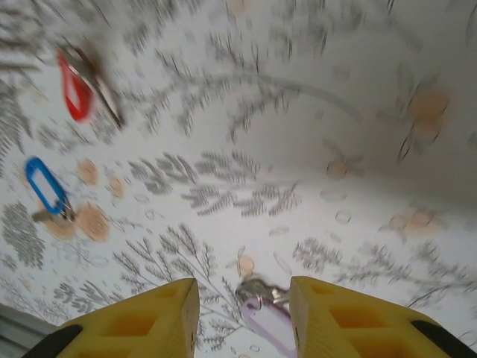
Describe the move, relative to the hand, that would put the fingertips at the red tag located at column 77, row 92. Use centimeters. Left by 10.1 cm, up by 4.5 cm, forward by 11.4 cm.
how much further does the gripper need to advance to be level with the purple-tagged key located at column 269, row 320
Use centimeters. About 4.7 cm.
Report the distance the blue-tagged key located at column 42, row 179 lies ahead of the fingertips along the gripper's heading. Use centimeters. About 12.9 cm.
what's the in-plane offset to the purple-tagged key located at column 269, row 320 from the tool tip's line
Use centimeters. Right by 1.6 cm, down by 7.3 cm.
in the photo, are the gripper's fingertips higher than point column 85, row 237 No.
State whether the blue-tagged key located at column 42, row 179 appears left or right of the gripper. Left.
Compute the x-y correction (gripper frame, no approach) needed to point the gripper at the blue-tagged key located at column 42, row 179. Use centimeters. Left by 15.1 cm, down by 2.1 cm.
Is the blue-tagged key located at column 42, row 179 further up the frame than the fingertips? Yes.
